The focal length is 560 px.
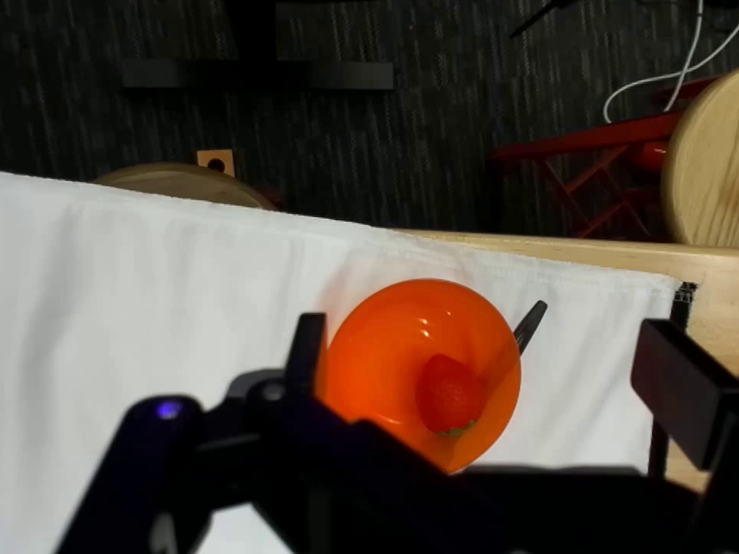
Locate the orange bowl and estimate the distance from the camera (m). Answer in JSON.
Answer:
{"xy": [372, 357], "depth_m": 0.350}

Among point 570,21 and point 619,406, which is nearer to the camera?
point 619,406

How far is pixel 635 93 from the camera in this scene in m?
1.484

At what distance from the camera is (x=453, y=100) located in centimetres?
140.3

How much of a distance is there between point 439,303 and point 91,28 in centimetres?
120.1

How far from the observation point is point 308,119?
132.9cm

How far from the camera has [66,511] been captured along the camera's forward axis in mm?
352

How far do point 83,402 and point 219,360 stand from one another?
84 millimetres

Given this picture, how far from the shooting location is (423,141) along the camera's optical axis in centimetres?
139.3

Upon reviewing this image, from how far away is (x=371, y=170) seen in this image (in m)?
1.368

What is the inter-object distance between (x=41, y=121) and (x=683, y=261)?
1.262 m

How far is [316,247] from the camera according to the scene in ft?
1.182

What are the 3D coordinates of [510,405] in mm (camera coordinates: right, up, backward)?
(86, -78, -342)

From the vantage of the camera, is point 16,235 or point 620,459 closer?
point 16,235

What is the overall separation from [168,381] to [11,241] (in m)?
0.122

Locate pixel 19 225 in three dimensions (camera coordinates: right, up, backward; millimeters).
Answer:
(-205, 30, -336)

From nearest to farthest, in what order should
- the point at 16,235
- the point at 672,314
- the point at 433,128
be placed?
1. the point at 16,235
2. the point at 672,314
3. the point at 433,128

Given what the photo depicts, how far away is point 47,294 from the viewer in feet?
1.117
